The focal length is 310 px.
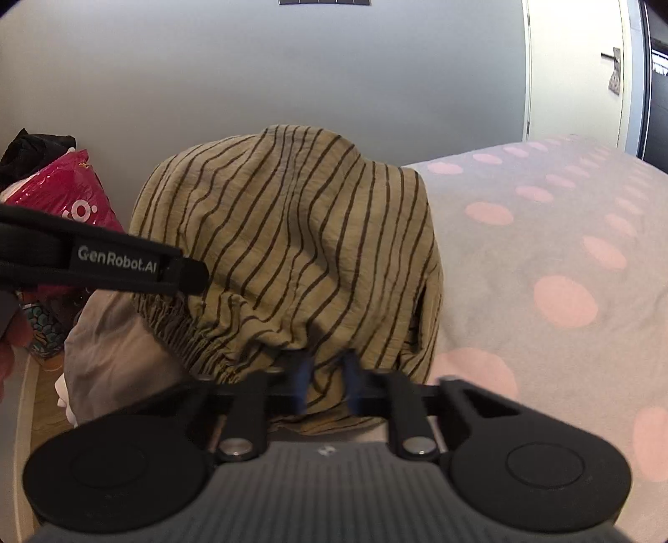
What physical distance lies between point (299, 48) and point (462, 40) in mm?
973

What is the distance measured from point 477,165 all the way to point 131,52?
1154 millimetres

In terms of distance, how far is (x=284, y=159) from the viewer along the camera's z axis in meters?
0.198

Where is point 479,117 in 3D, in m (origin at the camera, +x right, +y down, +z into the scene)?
(0.908, -1.011, 1.580)

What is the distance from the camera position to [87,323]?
0.197m

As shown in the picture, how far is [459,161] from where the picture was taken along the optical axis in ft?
1.897

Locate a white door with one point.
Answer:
(572, 71)

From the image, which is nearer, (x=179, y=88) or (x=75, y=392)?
(x=75, y=392)

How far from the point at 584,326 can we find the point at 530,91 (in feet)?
7.751

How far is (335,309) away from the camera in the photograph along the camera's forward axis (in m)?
0.158

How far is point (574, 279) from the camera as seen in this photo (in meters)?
0.271

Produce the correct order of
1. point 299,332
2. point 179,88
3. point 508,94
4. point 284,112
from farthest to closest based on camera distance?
point 508,94 > point 284,112 > point 179,88 > point 299,332

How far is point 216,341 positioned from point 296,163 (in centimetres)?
12.0

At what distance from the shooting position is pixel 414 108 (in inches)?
53.62

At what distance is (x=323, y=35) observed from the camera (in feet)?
3.225

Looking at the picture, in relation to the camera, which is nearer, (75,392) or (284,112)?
(75,392)

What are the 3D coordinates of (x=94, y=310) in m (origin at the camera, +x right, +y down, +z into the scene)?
(-0.195, 0.024, 0.202)

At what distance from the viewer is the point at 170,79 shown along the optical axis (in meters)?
0.834

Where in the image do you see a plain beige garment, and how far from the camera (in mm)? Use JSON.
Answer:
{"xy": [121, 343], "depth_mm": 185}
